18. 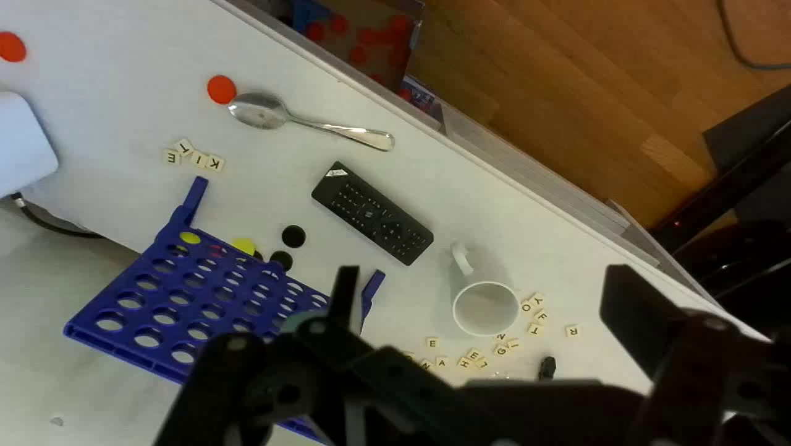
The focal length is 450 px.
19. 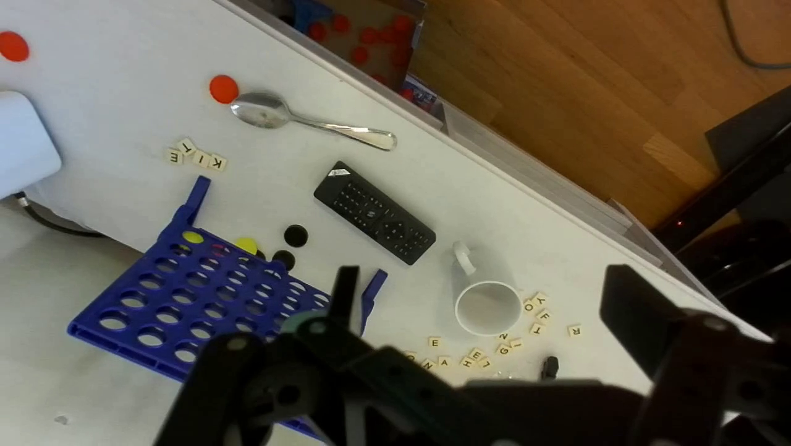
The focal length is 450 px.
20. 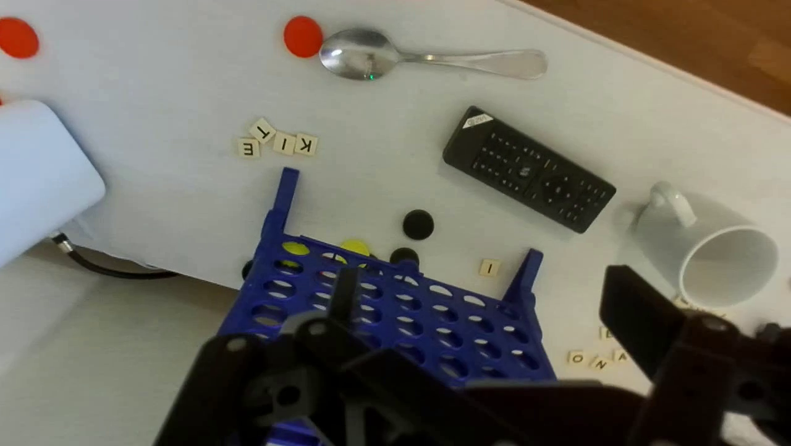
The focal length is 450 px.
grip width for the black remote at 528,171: 5.5 cm
